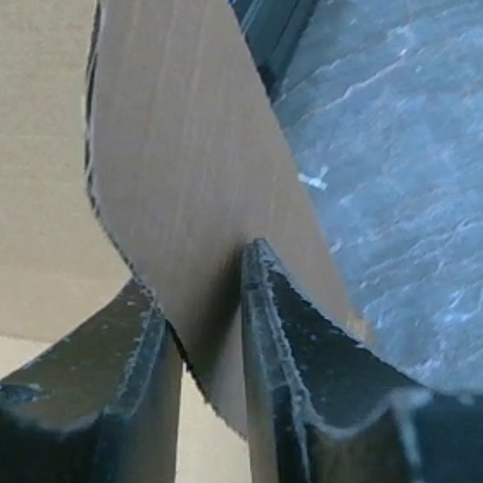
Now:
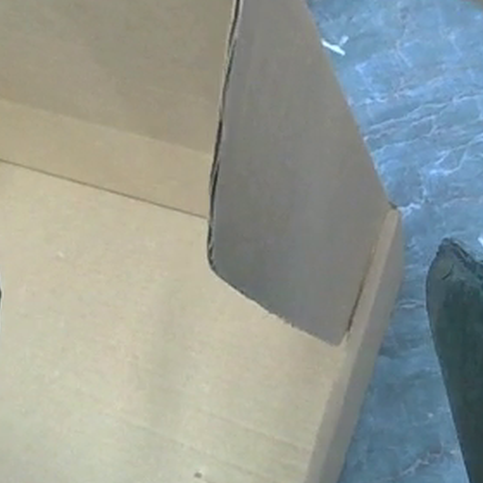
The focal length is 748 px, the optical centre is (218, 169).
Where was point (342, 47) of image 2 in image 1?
[323, 179]
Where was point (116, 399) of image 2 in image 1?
out of view
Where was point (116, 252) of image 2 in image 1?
hidden
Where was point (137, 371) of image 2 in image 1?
out of view
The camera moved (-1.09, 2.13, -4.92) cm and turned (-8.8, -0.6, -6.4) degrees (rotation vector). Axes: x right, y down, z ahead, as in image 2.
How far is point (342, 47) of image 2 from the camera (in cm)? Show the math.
In image 1: (323, 179)
Lens distortion: small
Without the rotation = (323, 179) rotated by (8.8, 0.6, 6.4) degrees = (337, 76)
Parallax in y = 76 - 47 = 29 px
Pixels from centre = 76 - 169 = -93 px
Depth = (focal length * move down - pixels from centre * move ahead) / parallax = (748 * 2.13 - (-93) * (-4.92)) / 29 = (1593.24 - 457.56) / 29 = 1135.68 / 29 = 39.2 cm
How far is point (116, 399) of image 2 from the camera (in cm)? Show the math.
In image 1: out of view, so can't triangulate
Depth ≈ 32.5 cm
